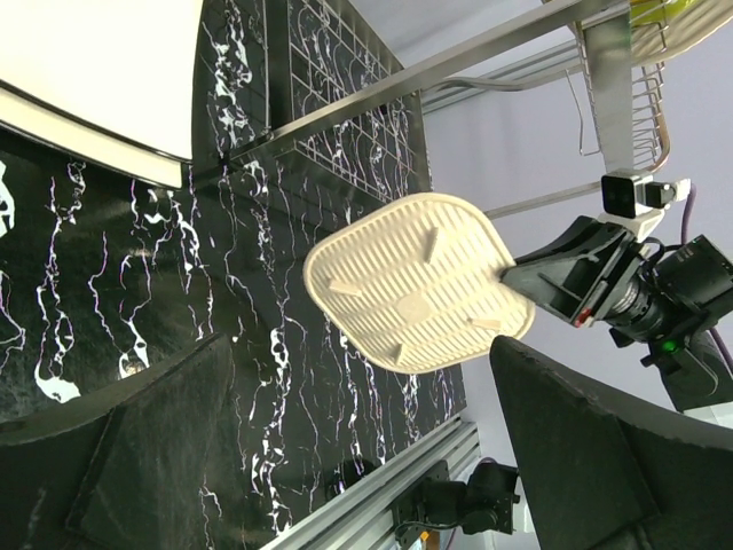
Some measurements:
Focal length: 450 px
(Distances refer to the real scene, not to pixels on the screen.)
Measure pixel (173, 150) to pixel (286, 322), straight line. Answer: ~21.7 cm
Quick one: depth of pixel (503, 28)? Answer: ~32.0 cm
Pixel (541, 18) from pixel (503, 28), distance? Answer: ~2.6 cm
Of the two, pixel (173, 150) and pixel (424, 449), which is closest to the camera? Answer: Pixel (173, 150)
